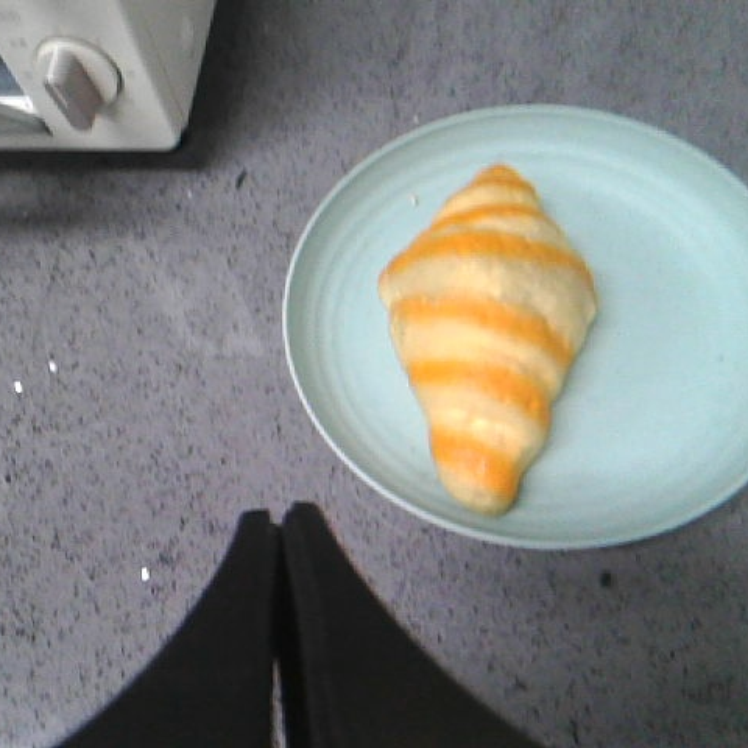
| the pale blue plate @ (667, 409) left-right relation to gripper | right |
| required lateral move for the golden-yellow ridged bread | right |
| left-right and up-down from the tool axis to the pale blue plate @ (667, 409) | right: 15.0 centimeters; down: 5.3 centimeters |
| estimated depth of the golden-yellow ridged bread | 28.4 centimeters |
